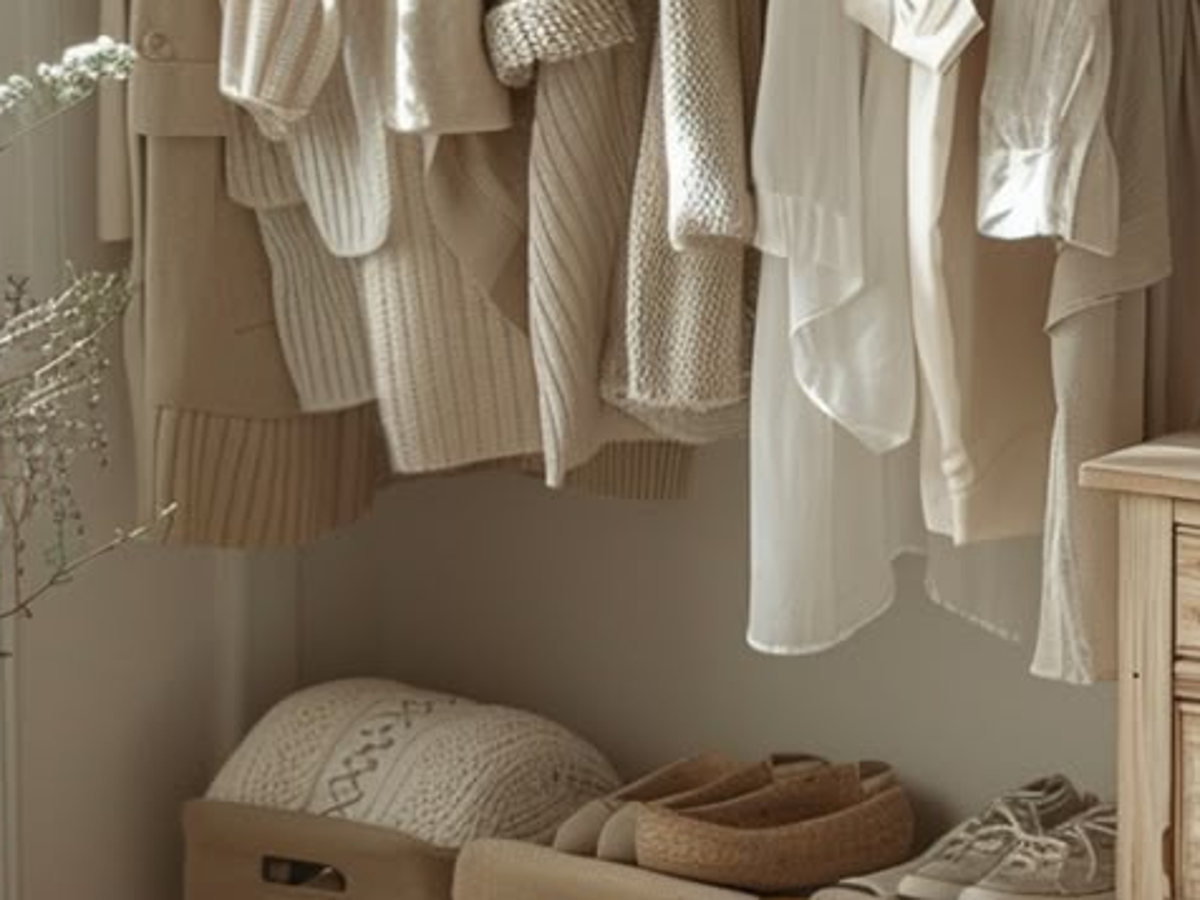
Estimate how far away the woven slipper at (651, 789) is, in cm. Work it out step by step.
Opposite edges: (554, 848), (734, 766)
True span across the line of sight ≈ 20.1 cm
Span in the image = √((734 - 554)² + (848 - 766)²) = 198 px
Focal length ≈ 3630 px
Distance = focal length × true span / span in the image = 3630 × 20.1 / 198 = 368.5 cm
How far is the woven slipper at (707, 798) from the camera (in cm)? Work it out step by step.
Opposite edges: (600, 830), (825, 767)
True span across the line of sight ≈ 23.3 cm
Span in the image = √((825 - 600)² + (830 - 767)²) = 234 px
Distance = focal length × true span / span in the image = 3630 × 23.3 / 234 = 361.4 cm
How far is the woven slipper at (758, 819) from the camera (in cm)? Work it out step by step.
Opposite edges: (632, 828), (919, 828)
True span across the line of sight ≈ 27.3 cm
Span in the image = 919 - 632 = 287 px
Distance = focal length × true span / span in the image = 3630 × 27.3 / 287 = 345.3 cm
